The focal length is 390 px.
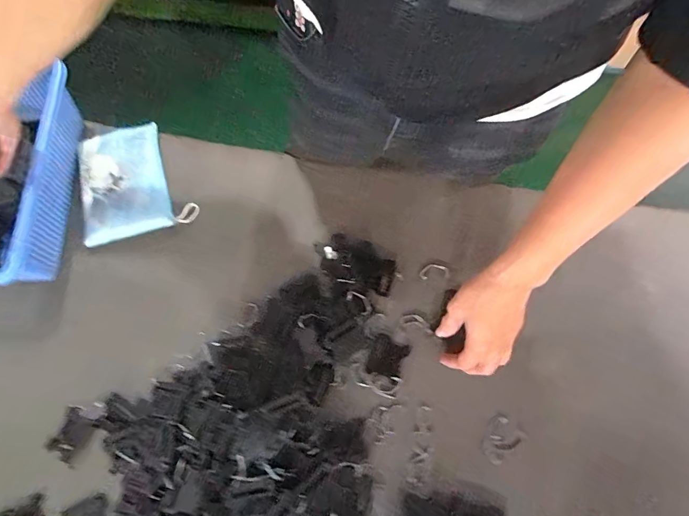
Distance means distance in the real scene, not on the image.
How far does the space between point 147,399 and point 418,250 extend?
388mm

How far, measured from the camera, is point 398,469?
0.449 m

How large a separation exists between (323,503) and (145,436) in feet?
0.702

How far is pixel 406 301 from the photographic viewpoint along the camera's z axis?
0.507 metres

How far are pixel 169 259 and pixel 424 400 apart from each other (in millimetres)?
376

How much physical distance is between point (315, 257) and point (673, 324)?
0.443 m

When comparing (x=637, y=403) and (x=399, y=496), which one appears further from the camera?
(x=637, y=403)

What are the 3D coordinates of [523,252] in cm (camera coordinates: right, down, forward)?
(15.5, -0.5, 35.6)

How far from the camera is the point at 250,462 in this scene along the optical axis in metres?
0.417

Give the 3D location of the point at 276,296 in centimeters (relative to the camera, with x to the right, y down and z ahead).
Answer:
(-8.9, 5.0, 50.3)

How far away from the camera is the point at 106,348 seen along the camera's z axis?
1.513 ft

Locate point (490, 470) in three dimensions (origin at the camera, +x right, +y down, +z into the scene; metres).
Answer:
(0.164, 0.242, 0.462)

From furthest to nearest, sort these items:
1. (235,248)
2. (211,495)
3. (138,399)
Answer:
(235,248)
(138,399)
(211,495)

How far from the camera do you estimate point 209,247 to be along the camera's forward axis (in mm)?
538

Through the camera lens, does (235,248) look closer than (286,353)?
No

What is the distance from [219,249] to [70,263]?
0.196m

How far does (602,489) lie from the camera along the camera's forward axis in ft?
1.493

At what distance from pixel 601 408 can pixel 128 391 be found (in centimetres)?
56.2

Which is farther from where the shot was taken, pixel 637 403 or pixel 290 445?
pixel 637 403

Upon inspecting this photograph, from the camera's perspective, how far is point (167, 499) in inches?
16.12

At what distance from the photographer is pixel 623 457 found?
1.530ft

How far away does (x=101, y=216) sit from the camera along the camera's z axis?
0.498 m

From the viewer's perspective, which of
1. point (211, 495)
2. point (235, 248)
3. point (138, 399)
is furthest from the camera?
point (235, 248)
